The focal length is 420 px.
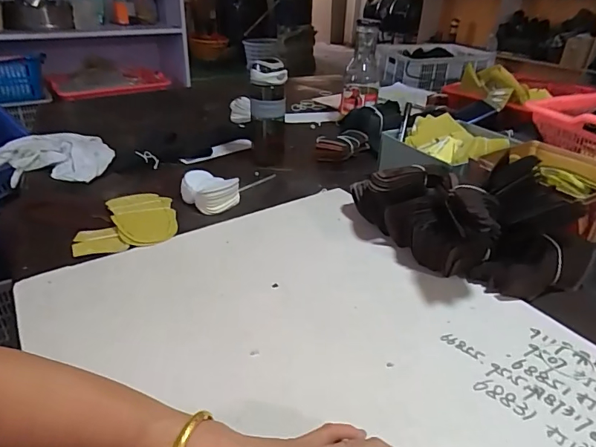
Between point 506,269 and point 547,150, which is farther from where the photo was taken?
point 547,150

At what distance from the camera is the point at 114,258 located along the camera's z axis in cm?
65.1

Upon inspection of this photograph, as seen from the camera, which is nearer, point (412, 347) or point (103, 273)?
point (412, 347)

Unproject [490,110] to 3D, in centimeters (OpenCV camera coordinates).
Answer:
(48.4, -28.5, 106.8)

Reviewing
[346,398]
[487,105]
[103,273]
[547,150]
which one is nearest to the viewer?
[346,398]

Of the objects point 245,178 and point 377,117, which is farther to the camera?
point 377,117

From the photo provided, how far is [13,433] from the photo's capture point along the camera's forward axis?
0.922 feet

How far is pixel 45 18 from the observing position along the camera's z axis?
1885mm

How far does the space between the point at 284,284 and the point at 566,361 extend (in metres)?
0.358

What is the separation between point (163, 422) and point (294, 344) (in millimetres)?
225

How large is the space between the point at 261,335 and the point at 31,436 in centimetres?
27.1

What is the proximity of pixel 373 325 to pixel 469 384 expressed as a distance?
0.126 meters

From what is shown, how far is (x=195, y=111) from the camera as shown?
139.1 cm

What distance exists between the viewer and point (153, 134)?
112.0 cm

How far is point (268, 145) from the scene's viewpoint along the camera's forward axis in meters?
1.025

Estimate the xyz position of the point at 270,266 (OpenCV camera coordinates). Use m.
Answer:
(-0.042, 0.066, 0.646)

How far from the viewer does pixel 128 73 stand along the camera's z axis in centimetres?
231.8

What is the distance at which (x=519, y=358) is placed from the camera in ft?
1.621

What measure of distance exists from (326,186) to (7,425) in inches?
26.87

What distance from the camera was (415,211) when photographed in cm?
63.9

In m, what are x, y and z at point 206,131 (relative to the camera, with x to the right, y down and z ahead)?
(-0.274, -0.276, 1.274)

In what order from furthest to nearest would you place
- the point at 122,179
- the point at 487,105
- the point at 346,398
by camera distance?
1. the point at 487,105
2. the point at 122,179
3. the point at 346,398

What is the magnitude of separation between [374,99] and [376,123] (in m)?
0.092
